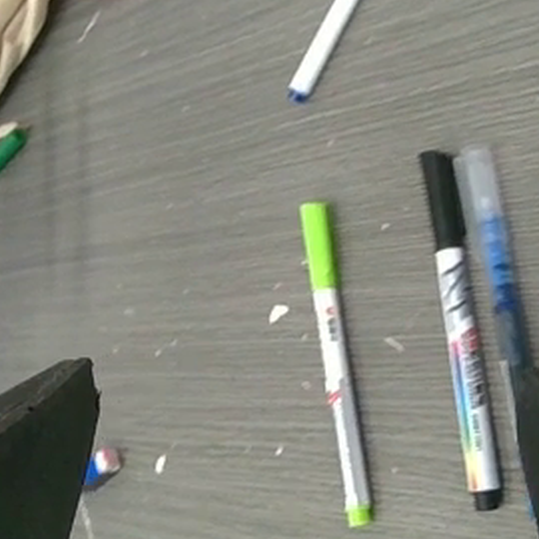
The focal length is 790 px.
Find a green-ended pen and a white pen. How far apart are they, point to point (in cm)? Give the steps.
Green-ended pen: at (318, 242), depth ≈ 34.4 cm
White pen: at (318, 52), depth ≈ 36.0 cm
Offset in the image plane ≈ 8.8 cm
Depth offset = 36.0 - 34.4 = 1.6 cm
Straight-line distance = √(offset in the image plane² + depth offset²) = √(8.8² + 1.6²) = 8.9 cm
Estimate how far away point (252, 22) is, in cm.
39.7
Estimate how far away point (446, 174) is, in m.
0.312
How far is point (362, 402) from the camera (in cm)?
33.3
